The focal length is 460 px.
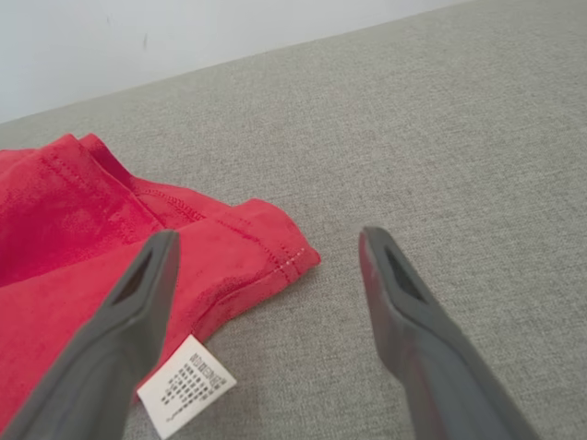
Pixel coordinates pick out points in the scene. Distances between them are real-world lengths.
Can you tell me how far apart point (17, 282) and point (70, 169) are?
57mm

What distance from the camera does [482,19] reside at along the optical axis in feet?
1.216

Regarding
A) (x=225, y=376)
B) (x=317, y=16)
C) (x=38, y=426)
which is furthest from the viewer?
(x=317, y=16)

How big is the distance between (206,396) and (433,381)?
0.086 m

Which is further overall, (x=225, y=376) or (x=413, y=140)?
(x=413, y=140)

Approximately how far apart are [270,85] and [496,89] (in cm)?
15.5

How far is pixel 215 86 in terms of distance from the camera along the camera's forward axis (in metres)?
0.362

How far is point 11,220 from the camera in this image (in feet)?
0.673

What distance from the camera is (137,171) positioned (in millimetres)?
271

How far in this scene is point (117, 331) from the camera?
80 millimetres

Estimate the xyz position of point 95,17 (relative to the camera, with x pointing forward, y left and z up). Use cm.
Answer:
(55.1, 24.2, 24.9)

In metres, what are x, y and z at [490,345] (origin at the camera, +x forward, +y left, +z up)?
(0.152, -0.067, -0.042)

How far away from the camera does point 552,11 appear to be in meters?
0.361

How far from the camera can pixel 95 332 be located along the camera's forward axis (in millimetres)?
79

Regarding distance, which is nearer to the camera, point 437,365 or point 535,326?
point 437,365

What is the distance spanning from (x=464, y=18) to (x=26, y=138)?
37.1cm

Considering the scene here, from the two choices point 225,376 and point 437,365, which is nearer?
point 437,365

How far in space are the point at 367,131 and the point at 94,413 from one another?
218mm

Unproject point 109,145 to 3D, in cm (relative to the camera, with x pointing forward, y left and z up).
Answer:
(31.0, 12.7, 5.2)

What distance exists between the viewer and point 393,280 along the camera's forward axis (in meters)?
0.095

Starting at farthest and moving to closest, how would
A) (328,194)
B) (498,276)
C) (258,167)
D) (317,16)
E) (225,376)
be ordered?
(317,16)
(258,167)
(328,194)
(498,276)
(225,376)

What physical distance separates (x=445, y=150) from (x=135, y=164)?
0.592 ft

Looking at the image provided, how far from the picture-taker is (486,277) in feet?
0.562
